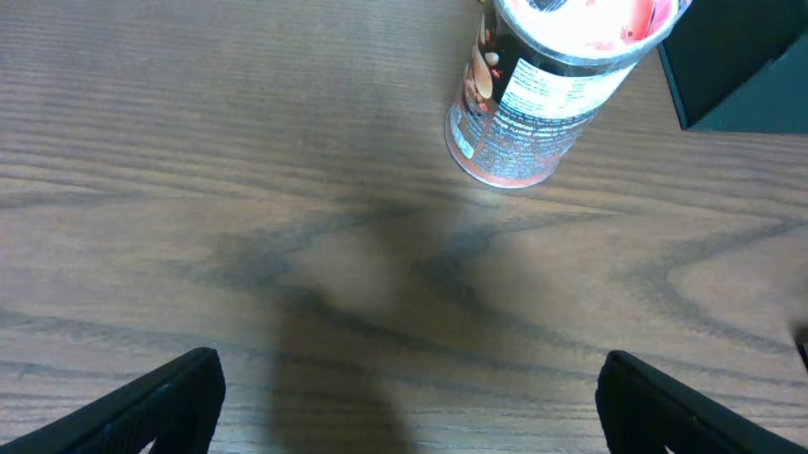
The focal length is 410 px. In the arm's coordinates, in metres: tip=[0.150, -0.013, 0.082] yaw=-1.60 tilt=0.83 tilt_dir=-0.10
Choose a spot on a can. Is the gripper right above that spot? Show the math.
Can: pixel (559, 49)
Where the gripper would land: (386, 379)
Offset right in the image ~ 0.051 m
Offset up in the image ~ 0.102 m
Image right, in the arm's axes = (cos(yaw), sin(yaw)) = (cos(-1.60), sin(-1.60)) = (-0.029, -1.000)
Image up, in the arm's axes = (-sin(yaw), cos(yaw)) = (1.000, -0.029)
Move = offset right * image right + offset up * image up = 0.051 * (-0.029, -1.000) + 0.102 * (1.000, -0.029) = (0.101, -0.054) m
Target = tip + move = (0.150, -0.013) + (0.101, -0.054) = (0.251, -0.067) m
Distance to move = sqrt(0.101**2 + (-0.054)**2) = 0.115 m
Lined up (within 0.02 m)? 0.115 >= 0.02, so no
